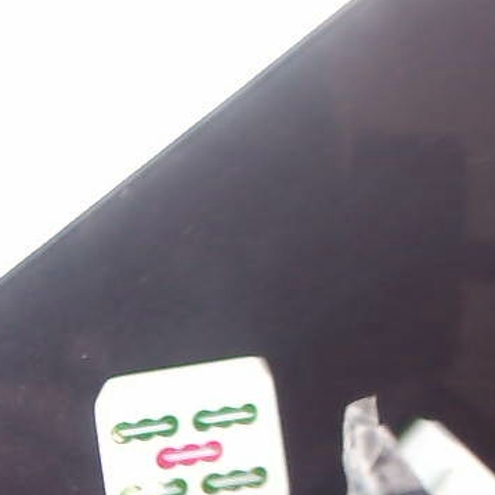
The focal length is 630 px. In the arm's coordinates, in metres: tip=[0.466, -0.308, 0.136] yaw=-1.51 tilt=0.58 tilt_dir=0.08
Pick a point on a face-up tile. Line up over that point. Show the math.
Face-up tile: at (192, 456)
Spot straight below the gripper: (184, 343)
Gap right in the picture ≈ 0.005 m
Gap up in the picture ≈ -0.024 m
Picture right, in the arm's axes = (cos(yaw), sin(yaw)) = (cos(-1.51), sin(-1.51)) = (0.061, -0.998)
Picture up, in the arm's axes = (-sin(yaw), cos(yaw)) = (0.998, 0.061)
Move = gap right * picture right + gap up * picture up = 0.005 * (0.061, -0.998) + (-0.024) * (0.998, 0.061) = (-0.024, -0.006) m
Goal = tip + move = (0.466, -0.308) + (-0.024, -0.006) = (0.442, -0.314) m
Length of the move = sqrt((-0.024)^2 + (-0.006)^2) = 0.025 m
Lined up before the move (within 0.02 m)? 0.025 >= 0.02, so no
